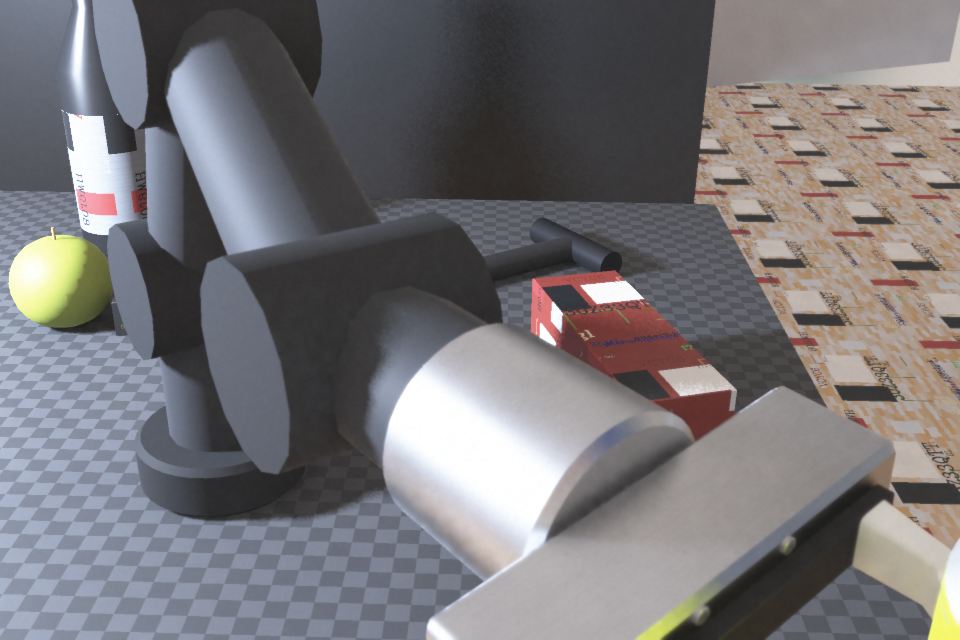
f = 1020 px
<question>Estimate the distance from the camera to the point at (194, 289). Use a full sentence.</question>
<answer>Relative to the camera, the point at (194, 289) sits at a depth of 563 mm.</answer>
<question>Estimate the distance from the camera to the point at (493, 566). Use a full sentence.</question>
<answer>Relative to the camera, the point at (493, 566) sits at a depth of 282 mm.</answer>
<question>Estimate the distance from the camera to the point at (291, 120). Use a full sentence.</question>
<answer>Relative to the camera, the point at (291, 120) sits at a depth of 421 mm.</answer>
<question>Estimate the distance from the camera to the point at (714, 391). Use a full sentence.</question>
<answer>Relative to the camera, the point at (714, 391) sits at a depth of 622 mm.</answer>
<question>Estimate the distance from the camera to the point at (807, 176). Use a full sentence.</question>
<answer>Relative to the camera, the point at (807, 176) sits at a depth of 3808 mm.</answer>
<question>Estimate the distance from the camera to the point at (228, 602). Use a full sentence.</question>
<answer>Relative to the camera, the point at (228, 602) sits at a depth of 552 mm.</answer>
